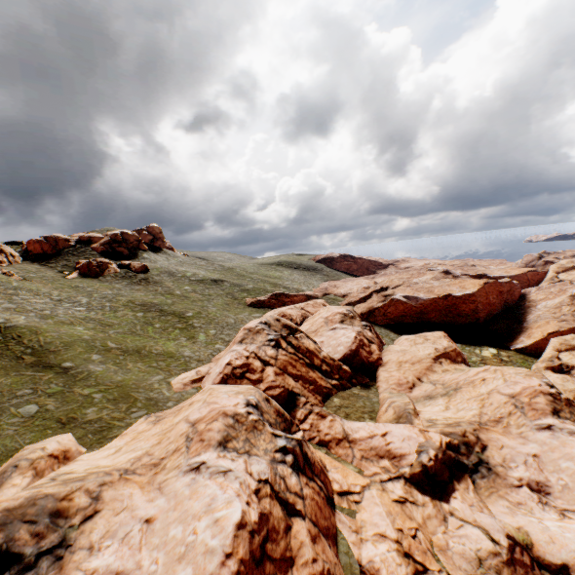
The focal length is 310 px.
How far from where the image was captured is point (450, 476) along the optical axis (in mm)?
22834

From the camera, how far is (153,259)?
72895 millimetres

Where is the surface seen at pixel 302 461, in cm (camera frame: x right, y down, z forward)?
(95, 1078, 1913)

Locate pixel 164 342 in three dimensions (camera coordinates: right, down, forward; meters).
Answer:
(-15.82, 7.19, 40.33)

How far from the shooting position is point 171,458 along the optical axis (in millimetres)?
18387

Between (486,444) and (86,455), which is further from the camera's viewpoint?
(486,444)

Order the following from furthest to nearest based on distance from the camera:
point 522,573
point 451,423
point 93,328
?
point 93,328, point 451,423, point 522,573

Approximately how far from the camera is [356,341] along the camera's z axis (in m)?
40.0

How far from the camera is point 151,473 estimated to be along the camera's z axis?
17928 millimetres

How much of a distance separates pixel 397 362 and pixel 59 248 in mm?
70642

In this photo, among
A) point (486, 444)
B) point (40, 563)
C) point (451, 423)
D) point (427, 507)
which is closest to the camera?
point (40, 563)

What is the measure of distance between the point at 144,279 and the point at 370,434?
52705 millimetres

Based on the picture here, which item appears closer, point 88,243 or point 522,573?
point 522,573

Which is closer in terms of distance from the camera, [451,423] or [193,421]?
[193,421]

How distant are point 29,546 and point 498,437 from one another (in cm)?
3192

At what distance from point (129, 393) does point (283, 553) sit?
20729mm

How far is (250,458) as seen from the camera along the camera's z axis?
56.9 ft

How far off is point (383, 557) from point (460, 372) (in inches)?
1013

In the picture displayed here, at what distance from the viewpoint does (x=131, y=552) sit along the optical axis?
44.8 ft

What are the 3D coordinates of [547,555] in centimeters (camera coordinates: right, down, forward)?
(1545, 1594, 1814)

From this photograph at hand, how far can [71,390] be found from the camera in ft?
90.7

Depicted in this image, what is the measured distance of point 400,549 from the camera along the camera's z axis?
56.8 ft

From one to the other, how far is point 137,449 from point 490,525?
22.7m
